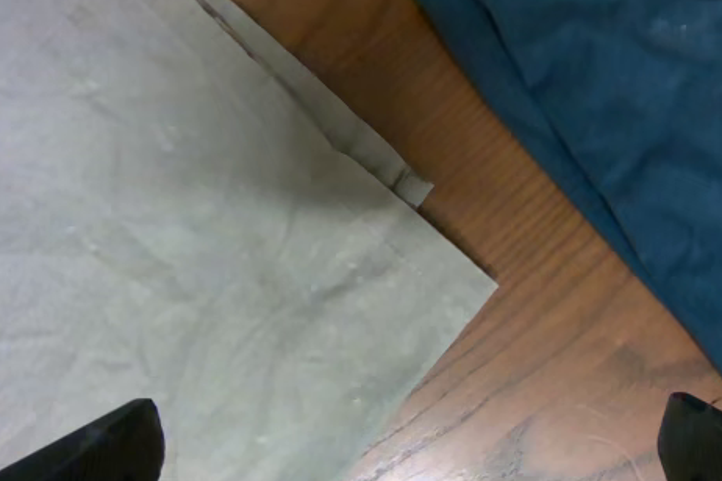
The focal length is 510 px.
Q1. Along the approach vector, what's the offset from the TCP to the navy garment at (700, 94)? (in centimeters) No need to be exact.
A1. 17

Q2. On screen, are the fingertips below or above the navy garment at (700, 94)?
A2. below

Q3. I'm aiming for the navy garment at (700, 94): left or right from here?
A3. right

